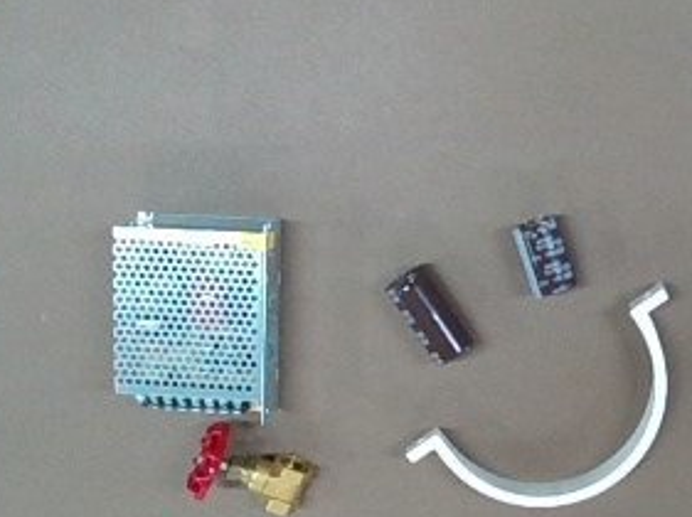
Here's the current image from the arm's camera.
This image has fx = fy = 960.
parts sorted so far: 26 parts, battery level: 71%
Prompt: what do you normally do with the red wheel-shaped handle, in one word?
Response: turn

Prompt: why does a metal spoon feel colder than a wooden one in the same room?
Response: metal conducts heat away from your hand faster than wood does.

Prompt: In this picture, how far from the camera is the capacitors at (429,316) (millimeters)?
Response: 608

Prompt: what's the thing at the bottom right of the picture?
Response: a white curved bracket

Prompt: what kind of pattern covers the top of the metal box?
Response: rows of small round holes

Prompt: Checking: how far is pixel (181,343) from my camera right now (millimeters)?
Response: 633

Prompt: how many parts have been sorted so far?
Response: 26 parts have been sorted so far.

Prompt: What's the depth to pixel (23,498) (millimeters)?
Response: 707

